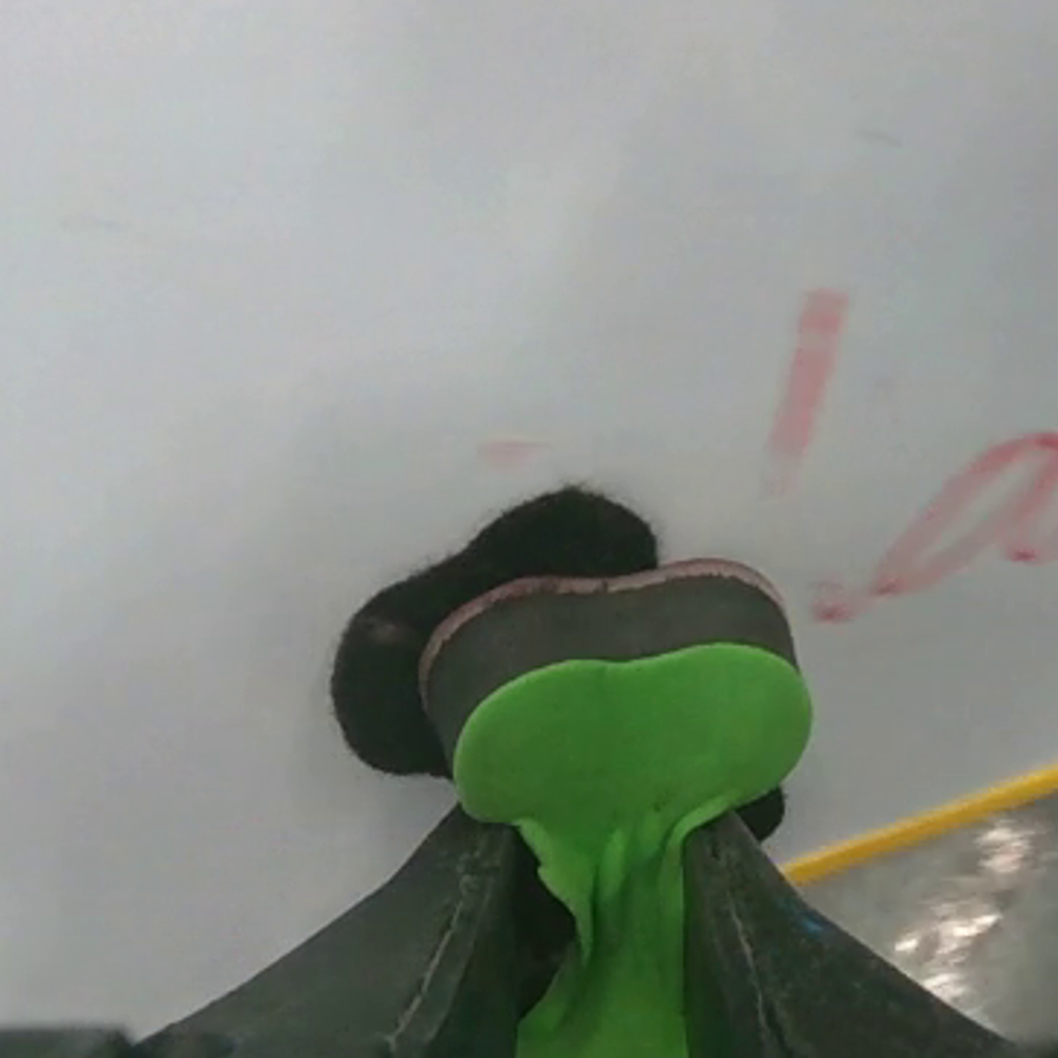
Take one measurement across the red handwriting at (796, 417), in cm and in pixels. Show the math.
Actual span ≈ 2.0 cm
Opposite edges: (778, 492), (828, 291)
Span in pixels = √((828 - 778)² + (492 - 291)²) = 207 px
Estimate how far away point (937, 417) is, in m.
0.120
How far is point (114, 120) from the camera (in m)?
0.083
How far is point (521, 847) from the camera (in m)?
0.125
